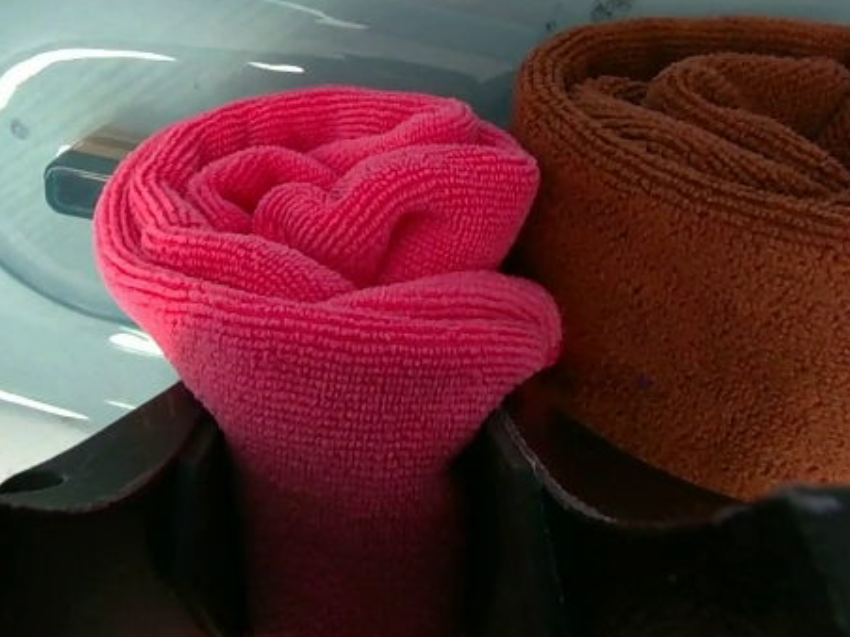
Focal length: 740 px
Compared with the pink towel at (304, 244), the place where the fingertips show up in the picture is lower.
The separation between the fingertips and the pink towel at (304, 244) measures 5 centimetres.
